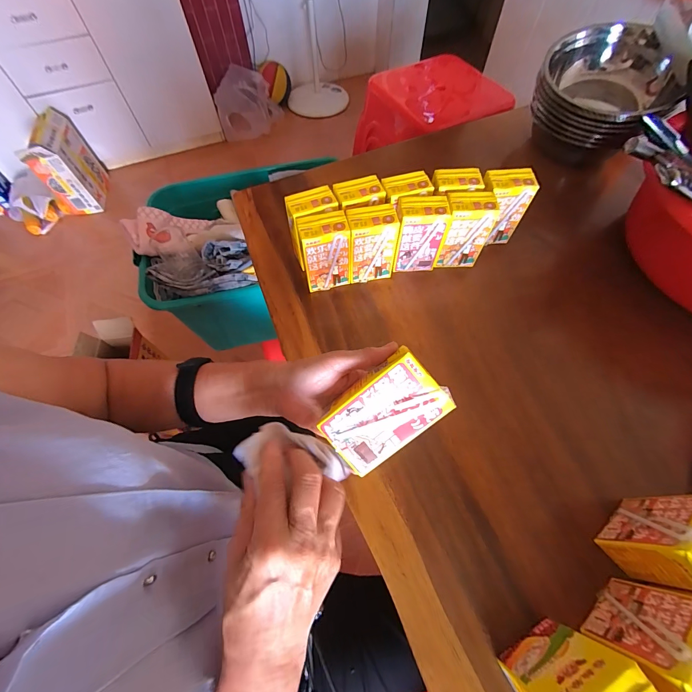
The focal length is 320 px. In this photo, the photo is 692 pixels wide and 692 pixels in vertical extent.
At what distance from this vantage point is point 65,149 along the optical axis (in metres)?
1.491

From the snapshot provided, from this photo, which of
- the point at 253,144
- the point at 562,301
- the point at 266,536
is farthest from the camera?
the point at 253,144

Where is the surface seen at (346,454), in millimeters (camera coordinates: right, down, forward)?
(0, 97, 288)

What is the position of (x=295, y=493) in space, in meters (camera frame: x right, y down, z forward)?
(-0.036, 0.106, 0.232)

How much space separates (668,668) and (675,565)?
0.250 ft

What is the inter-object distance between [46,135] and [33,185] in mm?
430

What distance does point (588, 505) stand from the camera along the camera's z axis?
0.355 meters

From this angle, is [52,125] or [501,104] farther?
[52,125]

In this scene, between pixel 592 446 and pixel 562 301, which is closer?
pixel 592 446

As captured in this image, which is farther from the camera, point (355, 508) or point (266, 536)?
point (355, 508)

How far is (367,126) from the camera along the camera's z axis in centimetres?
87.0

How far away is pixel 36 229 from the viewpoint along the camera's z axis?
159.2 centimetres

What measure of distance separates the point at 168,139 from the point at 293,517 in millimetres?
2262

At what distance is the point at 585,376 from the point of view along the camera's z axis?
432mm

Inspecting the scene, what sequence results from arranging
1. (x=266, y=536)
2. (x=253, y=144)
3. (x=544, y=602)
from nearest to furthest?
(x=266, y=536)
(x=544, y=602)
(x=253, y=144)

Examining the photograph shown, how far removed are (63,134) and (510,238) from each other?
204.7 centimetres

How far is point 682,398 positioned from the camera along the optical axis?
41.5cm

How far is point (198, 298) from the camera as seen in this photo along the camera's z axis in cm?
68.4

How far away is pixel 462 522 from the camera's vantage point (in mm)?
344

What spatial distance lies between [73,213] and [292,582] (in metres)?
2.143

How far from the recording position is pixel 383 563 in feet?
1.085

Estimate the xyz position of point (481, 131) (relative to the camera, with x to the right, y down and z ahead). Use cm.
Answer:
(28.9, -45.9, 69.1)

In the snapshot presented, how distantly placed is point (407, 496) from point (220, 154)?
87.58 inches
